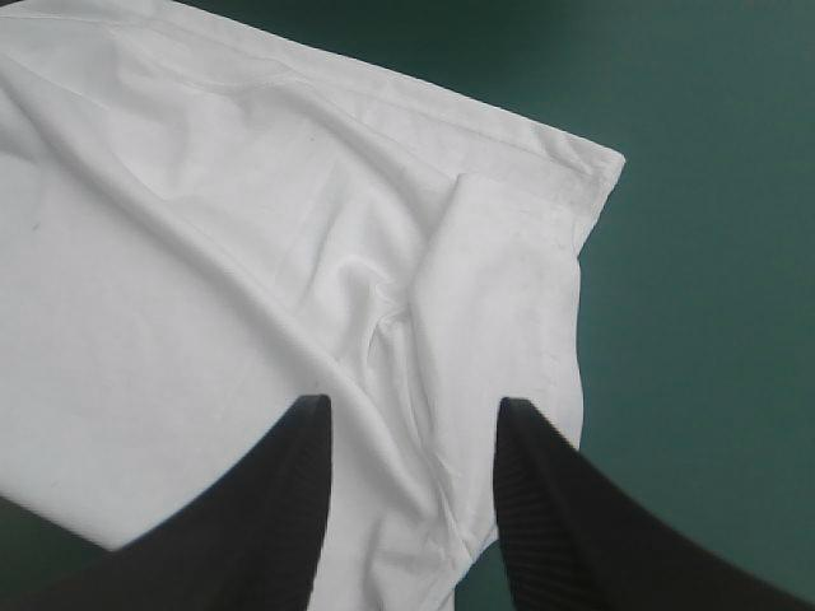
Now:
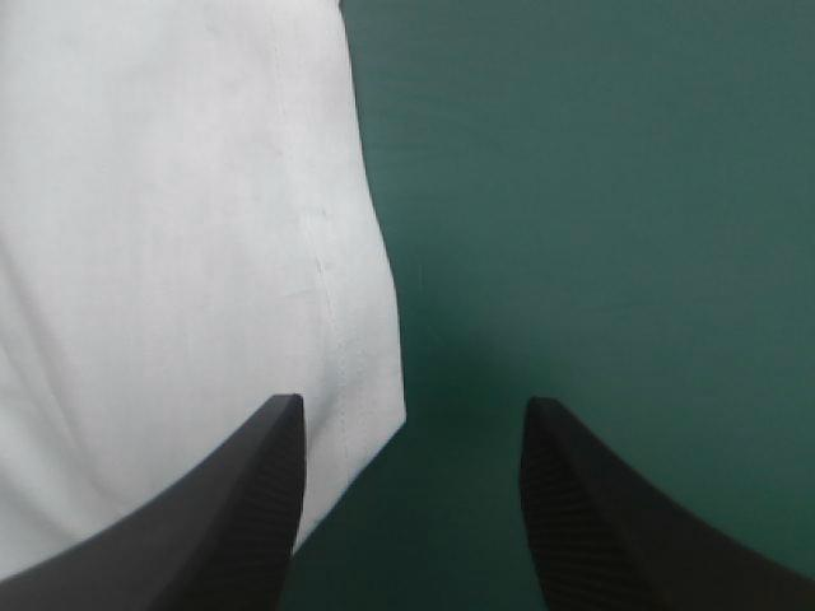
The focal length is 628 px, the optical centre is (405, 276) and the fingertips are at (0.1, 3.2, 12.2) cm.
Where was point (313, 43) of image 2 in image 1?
[564, 276]
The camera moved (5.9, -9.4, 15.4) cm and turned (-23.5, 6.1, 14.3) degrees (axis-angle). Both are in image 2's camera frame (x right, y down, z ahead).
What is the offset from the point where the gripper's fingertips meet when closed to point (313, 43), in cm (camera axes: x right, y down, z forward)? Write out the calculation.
In image 1: (564, 276)
Lens distortion: small
Corrected for the turn = (564, 276) rotated by (23.5, -6.1, -14.3) degrees = (467, -27)
Disparity in x = 467 − 313 = 154 px
Pixels from centre = 467 − 405 = 62 px
Depth = (focal length × move right − pixels from centre × move ahead) ÷ disparity = (628 × 5.9 − 62 × 15.4) ÷ 154 = (3705.2 − 954.8) ÷ 154 = 2750.4 ÷ 154 = 17.9 cm
Right of the camera = (x − centre x) × depth ÷ focal length = (313 − 405) × 17.9 ÷ 628 = -2.6 cm
Down from the camera = (y − centre y) × depth ÷ focal length = (43 − 276) × 17.9 ÷ 628 = -6.6 cm
From the fingertips = (right, down, depth) − fingertips = (-2.6, -6.6, 17.9) − (0.1, 3.2, 12.2) = (-2.7, -9.8, 5.7) cm
Would the fingertips close on that exact spot? no
